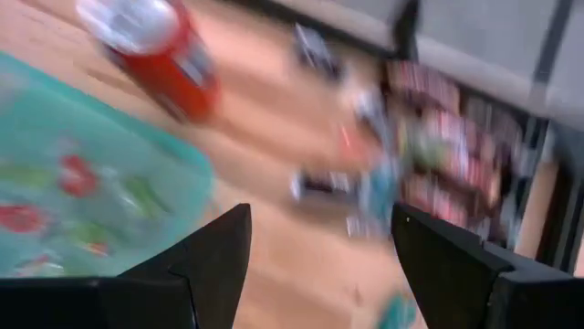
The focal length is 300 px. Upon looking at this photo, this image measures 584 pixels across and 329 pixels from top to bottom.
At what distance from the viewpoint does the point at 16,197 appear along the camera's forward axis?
282 millimetres

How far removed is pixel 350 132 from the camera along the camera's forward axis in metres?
0.307

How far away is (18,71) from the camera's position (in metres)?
0.307

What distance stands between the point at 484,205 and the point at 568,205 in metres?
0.085

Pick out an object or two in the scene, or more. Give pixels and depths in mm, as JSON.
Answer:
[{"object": "table", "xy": [275, 120], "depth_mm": 308}, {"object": "green basket", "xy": [110, 196], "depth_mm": 286}, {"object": "red can", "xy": [156, 55], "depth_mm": 193}]

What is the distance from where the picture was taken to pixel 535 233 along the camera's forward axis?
0.286m

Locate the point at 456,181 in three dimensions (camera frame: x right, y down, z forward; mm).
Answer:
(146, 15, 270)

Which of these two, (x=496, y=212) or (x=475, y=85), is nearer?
(x=496, y=212)

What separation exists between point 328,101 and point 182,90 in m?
0.148

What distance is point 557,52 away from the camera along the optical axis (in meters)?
0.318

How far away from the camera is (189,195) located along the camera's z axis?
0.949 feet

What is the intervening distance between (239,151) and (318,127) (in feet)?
0.276

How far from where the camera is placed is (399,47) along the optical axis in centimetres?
30.2

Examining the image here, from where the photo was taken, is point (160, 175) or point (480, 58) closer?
point (160, 175)

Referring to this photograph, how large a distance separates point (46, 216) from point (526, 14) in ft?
1.783

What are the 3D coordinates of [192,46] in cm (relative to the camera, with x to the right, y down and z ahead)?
(-7.5, -8.4, 21.0)

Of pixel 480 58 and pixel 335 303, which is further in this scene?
pixel 480 58

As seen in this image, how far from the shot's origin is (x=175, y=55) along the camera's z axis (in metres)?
0.201
